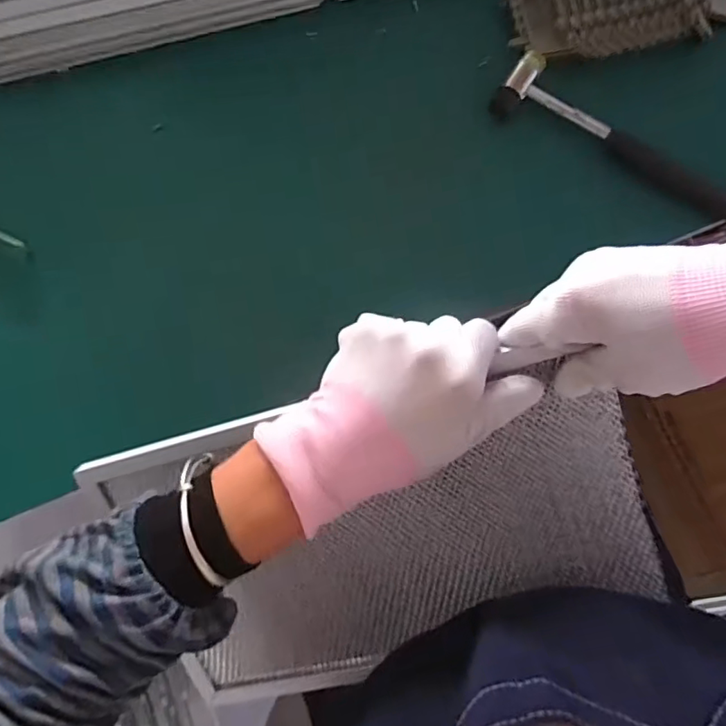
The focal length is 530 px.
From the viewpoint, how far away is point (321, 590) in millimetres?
427

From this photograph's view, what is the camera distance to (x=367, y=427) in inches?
10.41

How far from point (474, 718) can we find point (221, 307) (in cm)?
49.2

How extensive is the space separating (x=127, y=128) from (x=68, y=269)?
0.513 ft

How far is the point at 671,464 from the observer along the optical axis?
941mm

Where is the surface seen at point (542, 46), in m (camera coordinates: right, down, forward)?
(0.161, -0.282, 0.435)

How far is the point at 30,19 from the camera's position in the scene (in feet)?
1.505

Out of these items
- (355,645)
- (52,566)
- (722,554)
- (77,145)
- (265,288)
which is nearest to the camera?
(52,566)

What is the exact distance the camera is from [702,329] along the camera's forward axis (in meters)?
0.210

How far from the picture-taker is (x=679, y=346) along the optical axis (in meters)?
0.214

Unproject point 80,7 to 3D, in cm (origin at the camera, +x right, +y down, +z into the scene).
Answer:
(-24.9, -31.5, 45.3)

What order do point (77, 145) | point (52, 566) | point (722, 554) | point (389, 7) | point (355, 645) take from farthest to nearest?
point (722, 554) → point (77, 145) → point (389, 7) → point (355, 645) → point (52, 566)

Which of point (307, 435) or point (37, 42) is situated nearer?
point (307, 435)

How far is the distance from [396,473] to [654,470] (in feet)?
2.884

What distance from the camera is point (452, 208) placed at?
1.563 feet

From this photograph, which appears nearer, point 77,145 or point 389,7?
point 389,7

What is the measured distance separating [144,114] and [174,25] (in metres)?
0.098

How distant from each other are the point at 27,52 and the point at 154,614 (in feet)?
1.639

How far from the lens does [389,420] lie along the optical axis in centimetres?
26.4

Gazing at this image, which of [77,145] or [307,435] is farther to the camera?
[77,145]

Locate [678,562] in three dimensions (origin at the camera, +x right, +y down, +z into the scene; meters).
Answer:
(0.568, 0.351, 0.962)

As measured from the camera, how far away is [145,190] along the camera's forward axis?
1.856 ft

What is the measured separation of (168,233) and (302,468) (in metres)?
0.415
